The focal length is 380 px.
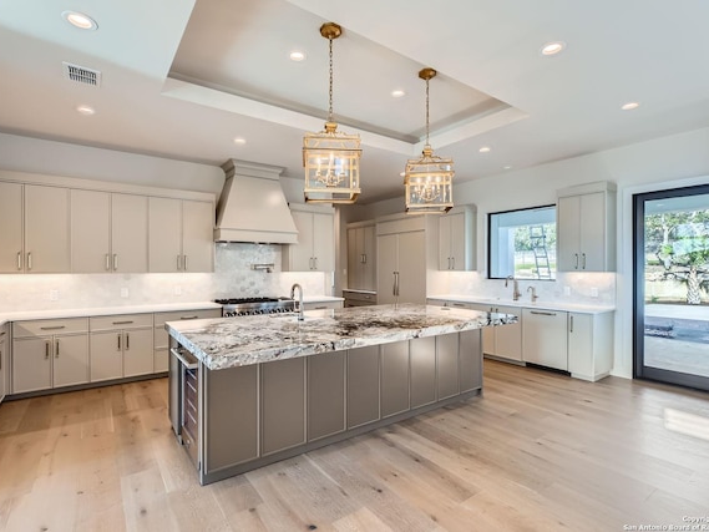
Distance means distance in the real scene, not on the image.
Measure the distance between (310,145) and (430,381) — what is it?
242 cm

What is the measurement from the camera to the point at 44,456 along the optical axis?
8.86ft

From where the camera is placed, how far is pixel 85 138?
4209 millimetres

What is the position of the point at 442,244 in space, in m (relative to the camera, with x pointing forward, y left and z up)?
(6.64, -1.53, 0.37)

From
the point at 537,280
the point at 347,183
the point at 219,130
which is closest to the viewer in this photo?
the point at 347,183

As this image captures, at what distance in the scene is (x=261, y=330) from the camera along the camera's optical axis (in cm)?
273

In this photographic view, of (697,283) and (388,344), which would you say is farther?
(697,283)

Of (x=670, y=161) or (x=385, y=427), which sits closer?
(x=385, y=427)

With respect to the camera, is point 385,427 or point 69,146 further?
point 69,146

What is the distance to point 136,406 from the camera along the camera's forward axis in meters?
3.68

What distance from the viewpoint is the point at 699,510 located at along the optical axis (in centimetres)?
226

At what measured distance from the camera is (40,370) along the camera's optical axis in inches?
151

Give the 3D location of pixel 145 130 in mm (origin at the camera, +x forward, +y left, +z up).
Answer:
(3946, 2245, 1454)

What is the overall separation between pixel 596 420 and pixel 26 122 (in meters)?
6.26

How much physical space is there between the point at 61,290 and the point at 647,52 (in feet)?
19.9

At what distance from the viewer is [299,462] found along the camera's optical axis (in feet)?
8.88

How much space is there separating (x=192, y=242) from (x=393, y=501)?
4028mm

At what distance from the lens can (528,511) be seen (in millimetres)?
2219

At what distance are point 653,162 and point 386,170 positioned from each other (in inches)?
128

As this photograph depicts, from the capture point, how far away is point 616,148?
4.90 m

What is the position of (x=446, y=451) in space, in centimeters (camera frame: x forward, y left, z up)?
(290, -70, -142)

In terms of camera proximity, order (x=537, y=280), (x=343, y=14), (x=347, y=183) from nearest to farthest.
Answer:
1. (x=343, y=14)
2. (x=347, y=183)
3. (x=537, y=280)

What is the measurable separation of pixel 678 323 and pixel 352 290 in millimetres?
5389
